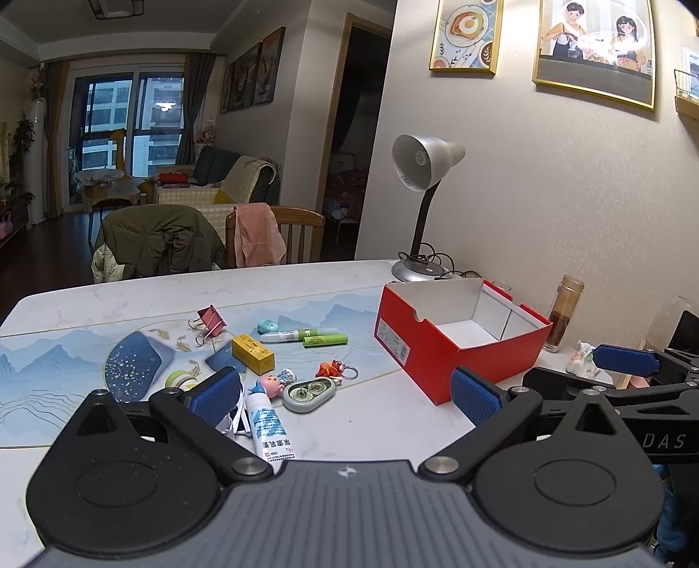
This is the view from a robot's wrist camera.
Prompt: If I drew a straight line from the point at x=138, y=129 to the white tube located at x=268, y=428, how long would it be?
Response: Approximately 504.2 cm

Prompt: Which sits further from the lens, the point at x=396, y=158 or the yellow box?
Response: The point at x=396, y=158

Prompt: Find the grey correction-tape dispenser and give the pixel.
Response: x=309, y=394

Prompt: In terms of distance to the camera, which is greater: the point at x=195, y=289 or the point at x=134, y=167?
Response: The point at x=134, y=167

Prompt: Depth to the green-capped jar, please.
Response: I can't tell, because I don't see any green-capped jar.

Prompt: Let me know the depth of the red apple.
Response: I don't see any red apple in this image.

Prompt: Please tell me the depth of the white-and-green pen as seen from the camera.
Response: Approximately 57.3 cm

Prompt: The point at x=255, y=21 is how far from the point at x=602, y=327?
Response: Approximately 370.1 cm

